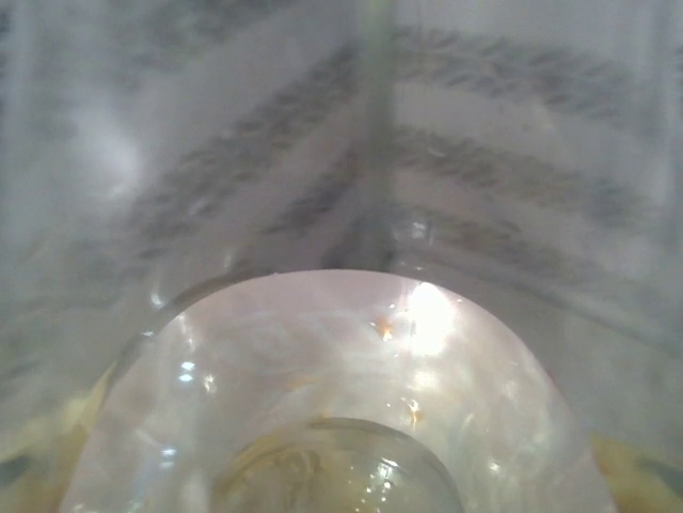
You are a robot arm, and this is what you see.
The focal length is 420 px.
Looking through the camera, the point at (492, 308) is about 25.7 in away.
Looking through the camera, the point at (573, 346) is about 23.5 in away.
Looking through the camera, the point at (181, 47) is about 12.1 in away.
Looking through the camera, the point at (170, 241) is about 14.2 in away.
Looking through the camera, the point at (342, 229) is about 25.5 in away.
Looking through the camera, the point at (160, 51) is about 11.6 in away.
